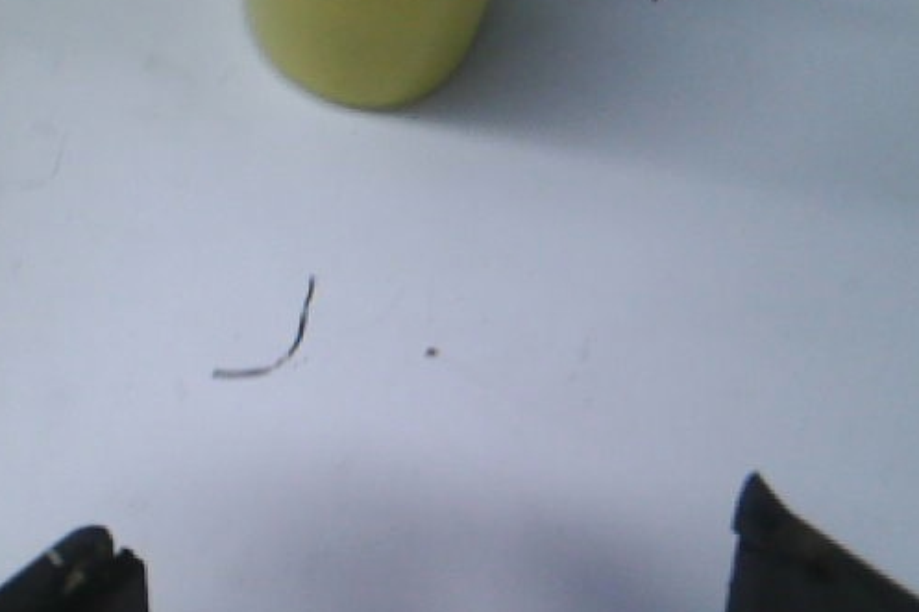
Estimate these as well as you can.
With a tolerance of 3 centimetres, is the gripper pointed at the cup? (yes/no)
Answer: No.
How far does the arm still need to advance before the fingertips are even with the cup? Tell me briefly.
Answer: About 11.2 centimetres along the axis.
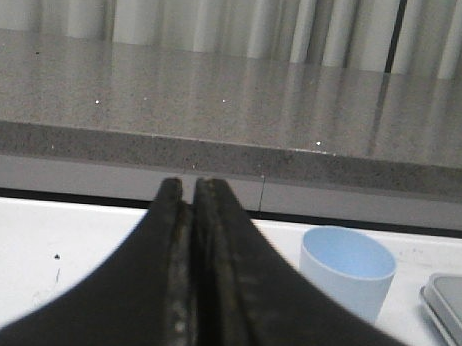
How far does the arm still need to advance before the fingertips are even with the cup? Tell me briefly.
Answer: About 26.2 centimetres along the axis.
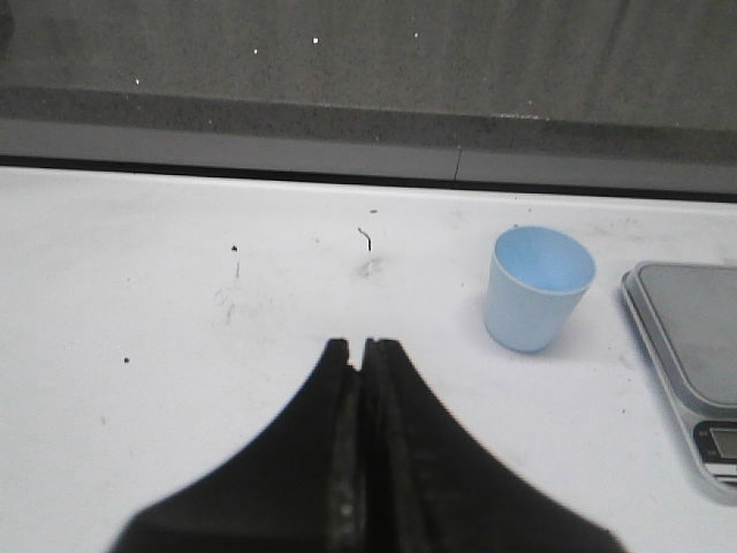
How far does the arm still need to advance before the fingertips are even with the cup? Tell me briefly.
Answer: About 33.3 centimetres along the axis.
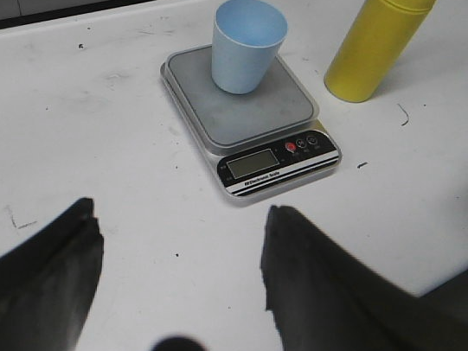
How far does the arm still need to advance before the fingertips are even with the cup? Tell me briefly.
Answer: About 37.1 centimetres along the axis.
